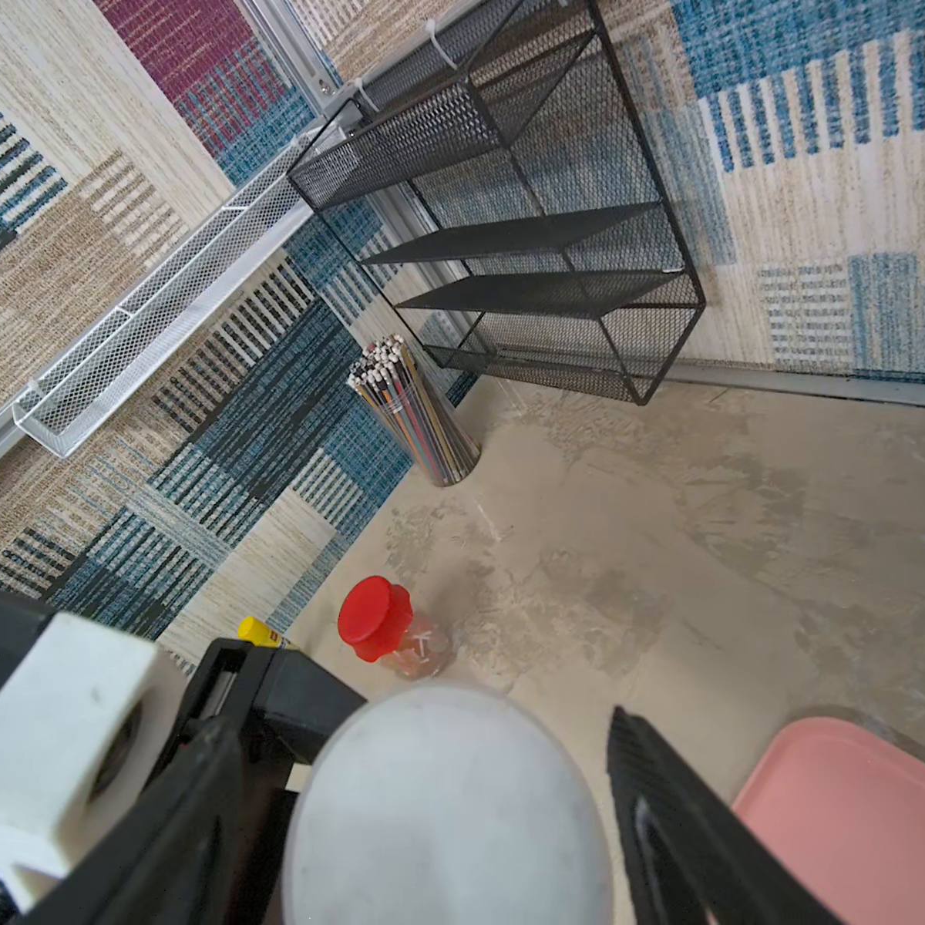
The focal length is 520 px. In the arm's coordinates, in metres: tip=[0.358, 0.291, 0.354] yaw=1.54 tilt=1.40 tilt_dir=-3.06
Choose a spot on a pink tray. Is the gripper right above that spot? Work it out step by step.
Pink tray: at (900, 849)
Going straight down, the gripper lands at: (430, 754)
Gap right in the picture ≈ 0.089 m
Gap up in the picture ≈ 0.057 m (measured parallel to the ground, though from here the point appears below the landing spot)
Picture right, in the arm's axes = (cos(yaw), sin(yaw)) = (cos(1.54), sin(1.54)) = (0.031, 1.000)
Picture up, in the arm's axes = (-sin(yaw), cos(yaw)) = (-1.000, 0.031)
Move = gap right × picture right + gap up × picture up = 0.089 × (0.031, 1.000) + 0.057 × (-1.000, 0.031) = (-0.054, 0.091) m
New position = tip + move = (0.358, 0.291) + (-0.054, 0.091) = (0.304, 0.382) m
Distance to move = √((-0.054)² + 0.091²) = 0.106 m
Lined up (within 0.02 m)? 0.106 ≥ 0.02, so no
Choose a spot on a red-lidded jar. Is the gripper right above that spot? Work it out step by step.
Red-lidded jar: at (391, 637)
Going straight down, the gripper lands at: (430, 754)
Gap right in the picture ≈ -0.201 m
Gap up in the picture ≈ 0.234 m
Picture right, in the arm's axes = (cos(yaw), sin(yaw)) = (cos(1.54), sin(1.54)) = (0.031, 1.000)
Picture up, in the arm's axes = (-sin(yaw), cos(yaw)) = (-1.000, 0.031)
Move = gap right × picture right + gap up × picture up = -0.201 × (0.031, 1.000) + 0.234 × (-1.000, 0.031) = (-0.240, -0.194) m
New position = tip + move = (0.358, 0.291) + (-0.240, -0.194) = (0.118, 0.097) m
Distance to move = √((-0.240)² + (-0.194)²) = 0.309 m
Lined up (within 0.02 m)? 0.309 ≥ 0.02, so no
